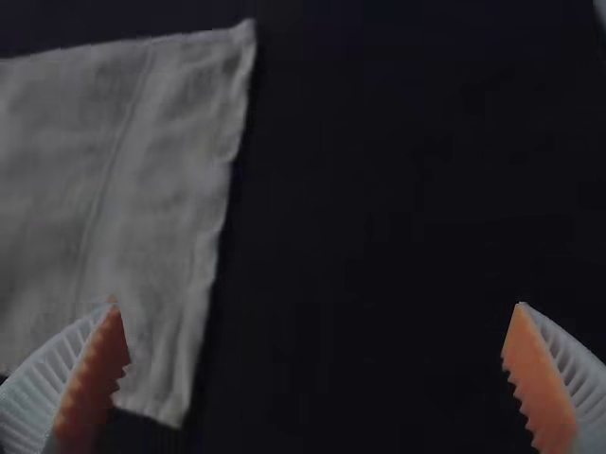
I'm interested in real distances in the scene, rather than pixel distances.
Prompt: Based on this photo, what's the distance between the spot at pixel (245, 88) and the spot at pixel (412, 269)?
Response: Looks like 163 mm.

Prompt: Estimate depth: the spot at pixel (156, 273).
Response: Close to 279 mm.

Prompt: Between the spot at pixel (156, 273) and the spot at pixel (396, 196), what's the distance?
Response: Around 140 mm, point to point.

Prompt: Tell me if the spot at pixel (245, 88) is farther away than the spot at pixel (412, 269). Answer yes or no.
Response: yes

